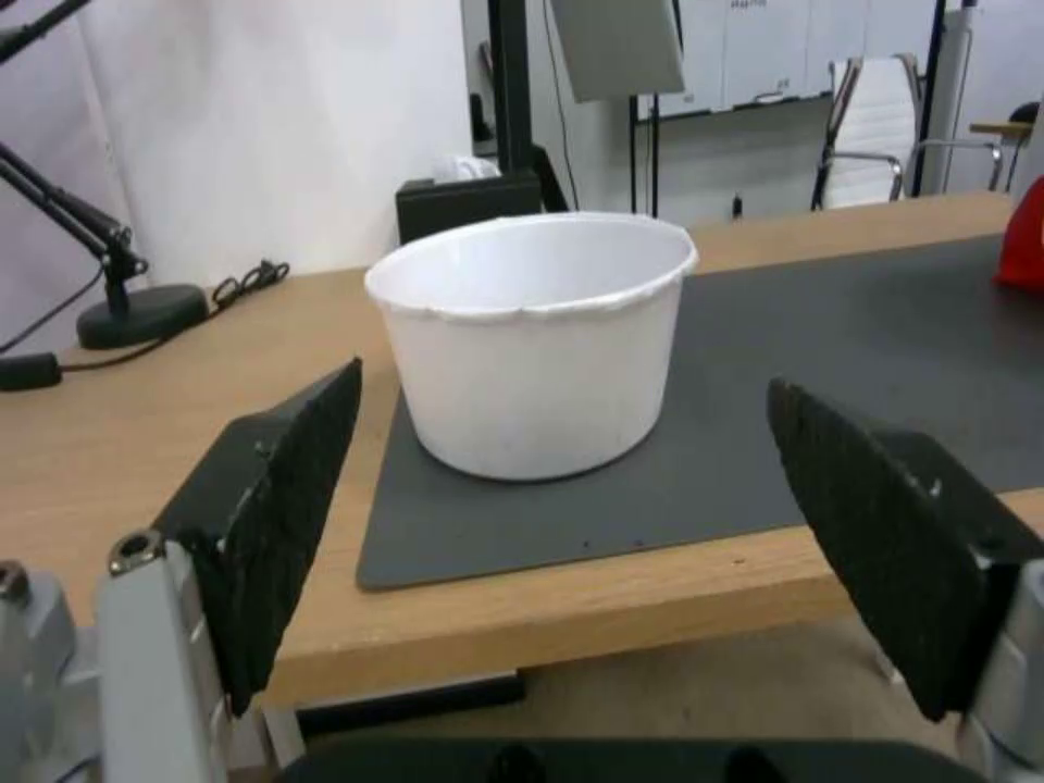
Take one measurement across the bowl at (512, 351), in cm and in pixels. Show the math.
True span: about 17.9 cm
Edges: (400, 381), (678, 309)
Span in the image = sqrt((678 - 400)^2 + (381 - 309)^2) = 287 px
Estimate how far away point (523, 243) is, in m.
0.473
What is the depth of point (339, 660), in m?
0.251
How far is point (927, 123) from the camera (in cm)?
295.4
